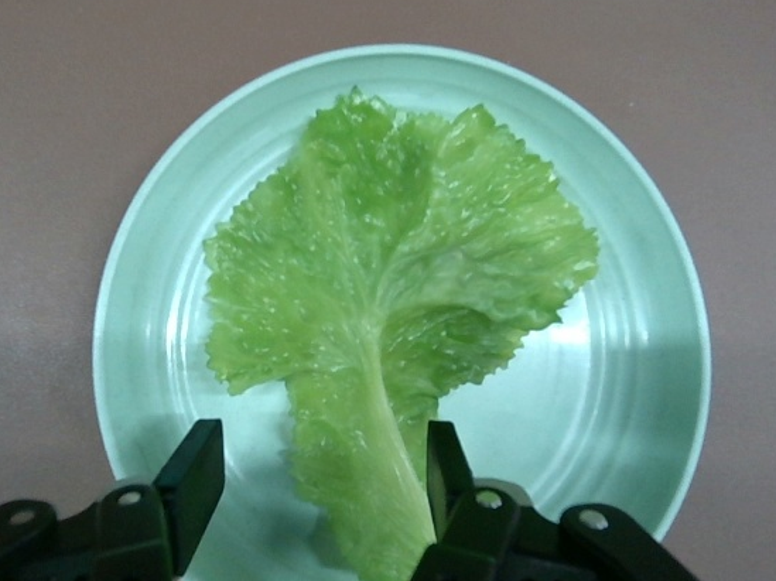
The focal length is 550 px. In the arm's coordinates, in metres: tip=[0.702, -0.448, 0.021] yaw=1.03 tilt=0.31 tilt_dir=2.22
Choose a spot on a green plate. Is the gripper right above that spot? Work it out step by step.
Green plate: pixel (594, 416)
Spot straight below the gripper: (322, 462)
Gap right in the image ≈ 0.098 m
Gap up in the image ≈ 0.010 m
Image right, in the arm's axes = (cos(yaw), sin(yaw)) = (cos(1.03), sin(1.03)) = (0.515, 0.857)
Image up, in the arm's axes = (-sin(yaw), cos(yaw)) = (-0.857, 0.515)
Move = gap right · image right + gap up · image up = 0.098 · (0.515, 0.857) + 0.010 · (-0.857, 0.515) = (0.042, 0.089) m
New position = tip + move = (0.702, -0.448) + (0.042, 0.089) = (0.744, -0.359) m
Length of the move = √(0.042² + 0.089²) = 0.098 m
Lined up (within 0.02 m)? 0.098 ≥ 0.02, so no
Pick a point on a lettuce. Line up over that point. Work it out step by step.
Lettuce: pixel (389, 266)
Spot straight below the gripper: (322, 462)
Gap right in the image ≈ 0.022 m
Gap up in the image ≈ 0.061 m
Image right, in the arm's axes = (cos(yaw), sin(yaw)) = (cos(1.03), sin(1.03)) = (0.515, 0.857)
Image up, in the arm's axes = (-sin(yaw), cos(yaw)) = (-0.857, 0.515)
Move = gap right · image right + gap up · image up = 0.022 · (0.515, 0.857) + 0.061 · (-0.857, 0.515) = (-0.041, 0.050) m
New position = tip + move = (0.702, -0.448) + (-0.041, 0.050) = (0.661, -0.398) m
Length of the move = √((-0.041)² + 0.050²) = 0.065 m
Already lined up (within 0.02 m)? 0.065 ≥ 0.02, so no
